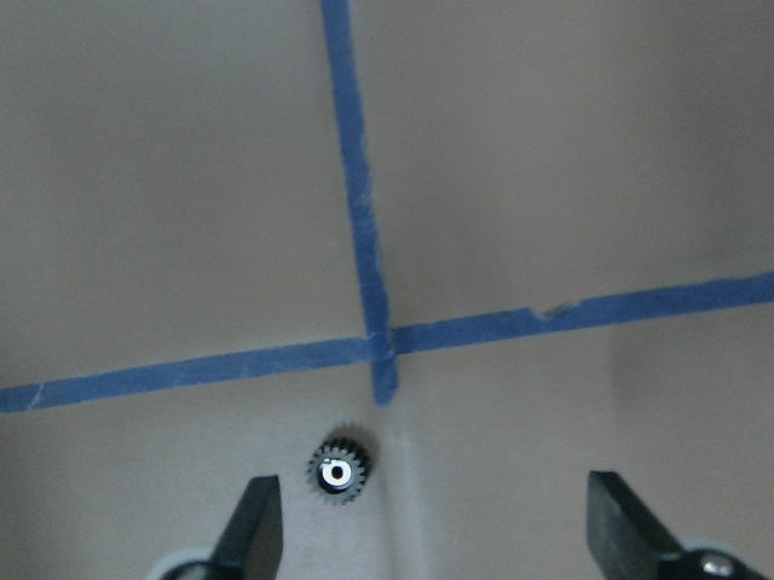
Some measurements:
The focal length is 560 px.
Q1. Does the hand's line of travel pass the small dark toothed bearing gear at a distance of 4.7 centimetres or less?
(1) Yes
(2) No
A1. (1) Yes

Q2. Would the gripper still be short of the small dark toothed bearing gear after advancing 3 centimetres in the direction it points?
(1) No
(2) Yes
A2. (2) Yes

